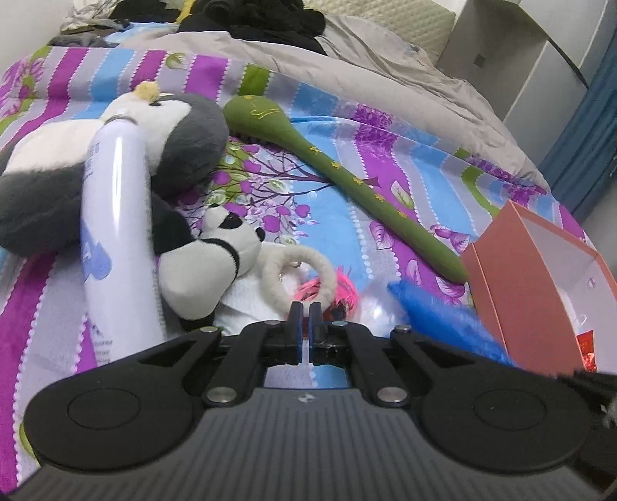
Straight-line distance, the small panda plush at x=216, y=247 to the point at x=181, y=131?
13.0 centimetres
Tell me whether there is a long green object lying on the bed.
Yes, there is.
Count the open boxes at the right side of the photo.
Just one.
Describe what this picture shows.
A black gripper reaches over a bed with a colourful striped floral sheet, where plush toys, a white cylindrical container, a long green object, an open box and other items are lying.
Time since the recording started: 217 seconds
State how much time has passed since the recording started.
217 seconds have passed since the recording started.
